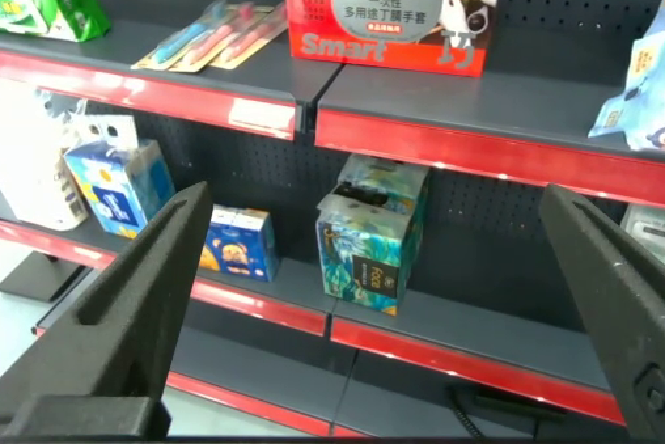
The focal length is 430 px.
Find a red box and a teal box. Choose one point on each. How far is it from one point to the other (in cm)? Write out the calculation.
Red box: pixel (403, 20), depth ≈ 47.1 cm
Teal box: pixel (125, 180), depth ≈ 69.6 cm
Gap in the image plane ≈ 44.9 cm
Depth gap = 69.6 - 47.1 = 22.5 cm
Straight-line distance = √(gap in the image plane² + depth gap²) = √(44.9² + 22.5²) = 50.2 cm
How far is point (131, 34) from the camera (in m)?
0.58
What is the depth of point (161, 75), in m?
0.49
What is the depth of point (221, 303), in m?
0.74
